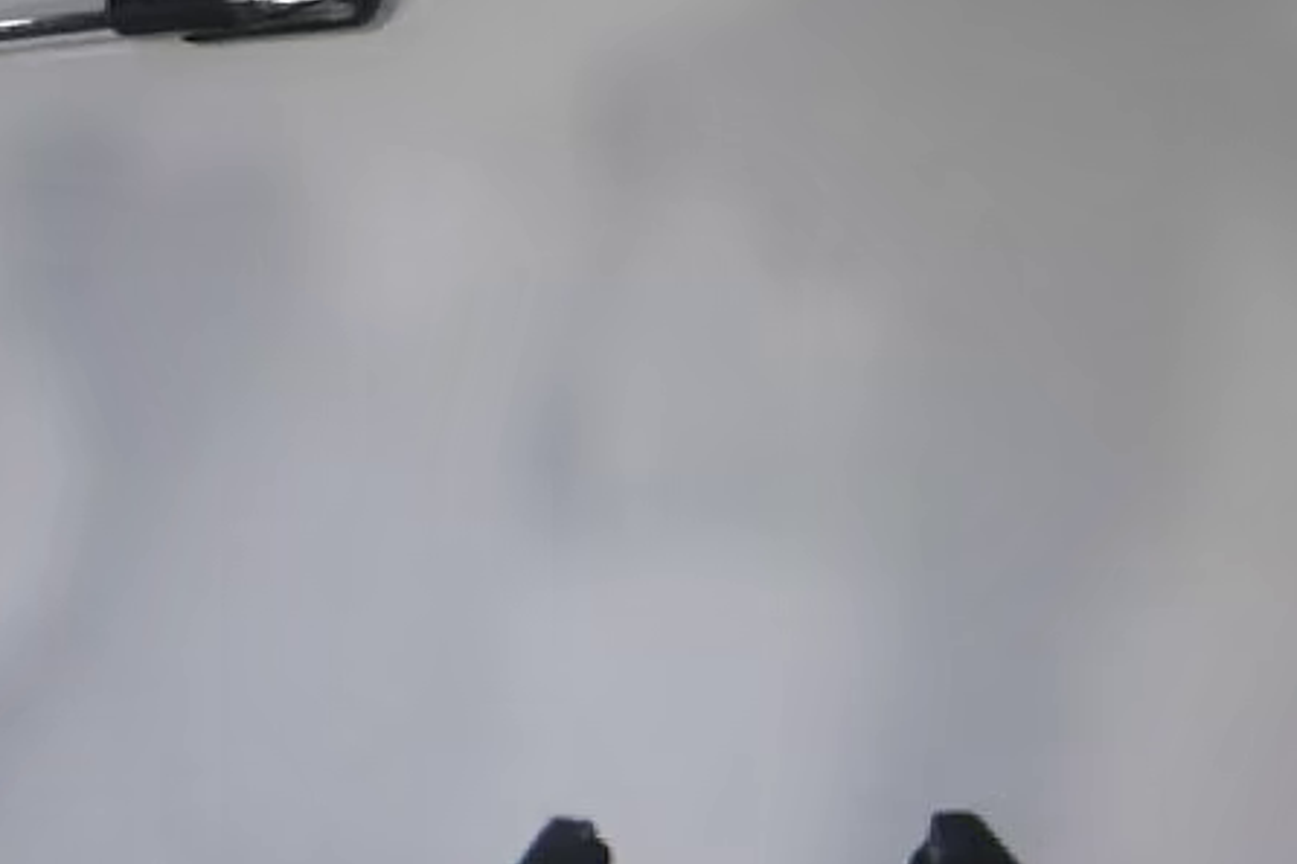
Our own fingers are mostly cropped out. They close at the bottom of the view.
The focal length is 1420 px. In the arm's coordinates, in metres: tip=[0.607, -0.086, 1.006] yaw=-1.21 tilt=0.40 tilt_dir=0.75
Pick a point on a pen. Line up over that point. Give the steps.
Pen: at (225, 10)
Going straight down, the gripper lands at: (878, 611)
Offset right in the image: about -0.157 m
Offset up in the image: about 0.144 m
Image right, in the arm's axes = (cos(yaw), sin(yaw)) = (cos(-1.21), sin(-1.21)) = (0.353, -0.936)
Image up, in the arm's axes = (-sin(yaw), cos(yaw)) = (0.936, 0.353)
Move = offset right * image right + offset up * image up = -0.157 * (0.353, -0.936) + 0.144 * (0.936, 0.353) = (0.079, 0.198) m
Goal = tip + move = (0.607, -0.086) + (0.079, 0.198) = (0.686, 0.112) m
Distance to move = sqrt(0.079^2 + 0.198^2) = 0.213 m
Lined up before the move (within 0.02 m)? 0.213 >= 0.02, so no
